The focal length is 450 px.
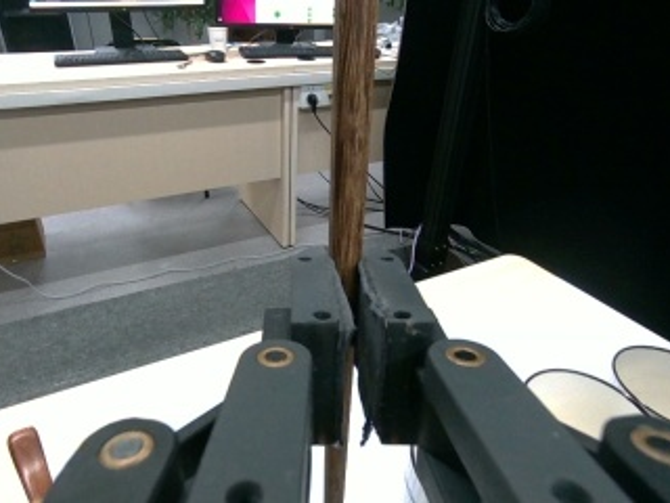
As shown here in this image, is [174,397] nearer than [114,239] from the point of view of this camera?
Yes

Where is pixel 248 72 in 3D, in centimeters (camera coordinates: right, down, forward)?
(-29.5, -60.6, 151.1)

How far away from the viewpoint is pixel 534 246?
150.1 centimetres

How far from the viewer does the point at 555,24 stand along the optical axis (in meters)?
1.252

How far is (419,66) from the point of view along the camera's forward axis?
1500 millimetres

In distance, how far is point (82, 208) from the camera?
145.1 cm

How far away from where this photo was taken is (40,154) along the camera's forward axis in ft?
4.278

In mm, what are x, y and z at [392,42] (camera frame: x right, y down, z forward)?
(245, -897, 1965)

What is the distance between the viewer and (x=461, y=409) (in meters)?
0.060

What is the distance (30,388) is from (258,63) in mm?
1261

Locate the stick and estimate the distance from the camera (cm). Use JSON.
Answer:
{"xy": [350, 135], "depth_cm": 9.0}

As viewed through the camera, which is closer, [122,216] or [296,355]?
[296,355]

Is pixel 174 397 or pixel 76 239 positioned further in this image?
pixel 76 239

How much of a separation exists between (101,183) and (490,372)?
63.25 inches

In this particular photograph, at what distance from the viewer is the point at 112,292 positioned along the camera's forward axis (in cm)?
161.4

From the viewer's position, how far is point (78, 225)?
6.639 feet

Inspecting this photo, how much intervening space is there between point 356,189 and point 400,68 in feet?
5.038

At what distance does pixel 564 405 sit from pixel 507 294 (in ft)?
0.865
